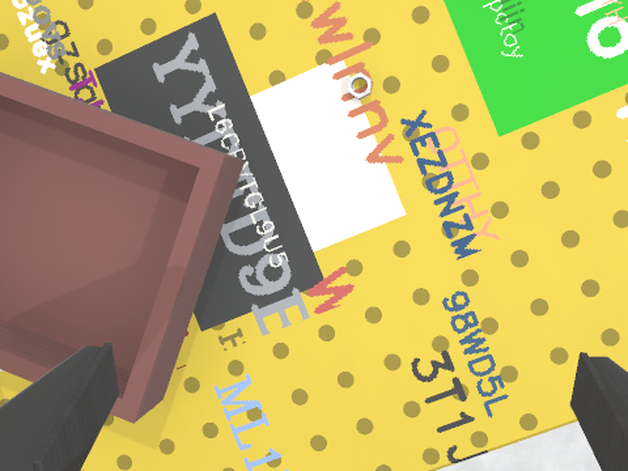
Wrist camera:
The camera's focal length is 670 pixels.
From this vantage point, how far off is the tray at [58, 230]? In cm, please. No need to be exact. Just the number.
31

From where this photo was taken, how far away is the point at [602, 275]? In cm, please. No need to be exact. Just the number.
28

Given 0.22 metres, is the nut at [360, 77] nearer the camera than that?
No.

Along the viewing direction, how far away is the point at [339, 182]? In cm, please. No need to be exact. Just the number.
29

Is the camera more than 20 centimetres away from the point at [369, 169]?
Yes.

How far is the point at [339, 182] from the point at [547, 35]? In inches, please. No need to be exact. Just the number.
4

